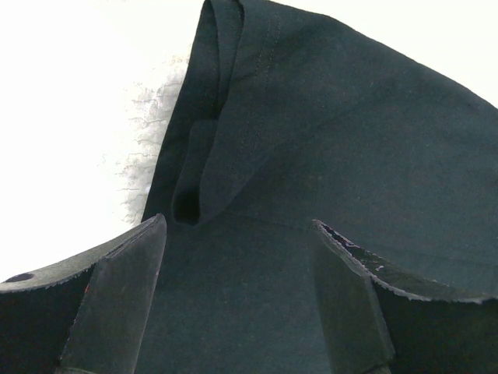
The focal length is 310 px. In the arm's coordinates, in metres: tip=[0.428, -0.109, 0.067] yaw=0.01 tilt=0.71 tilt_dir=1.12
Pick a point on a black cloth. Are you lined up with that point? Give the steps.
Black cloth: pixel (303, 122)
Going straight down, the gripper lands at: (213, 200)
Gap right in the image ≈ 0.059 m
Gap up in the image ≈ 0.047 m
Image right, in the arm's axes = (cos(yaw), sin(yaw)) = (cos(0.01), sin(0.01)) = (1.000, 0.010)
Image up, in the arm's axes = (-sin(yaw), cos(yaw)) = (-0.010, 1.000)
Move = gap right × image right + gap up × image up = 0.059 × (1.000, 0.010) + 0.047 × (-0.010, 1.000) = (0.059, 0.048) m
New position = tip + move = (0.428, -0.109) + (0.059, 0.048) = (0.487, -0.061) m
Distance to move = √(0.059² + 0.048²) = 0.076 m
Lined up (within 0.02 m)? 0.076 ≥ 0.02, so no
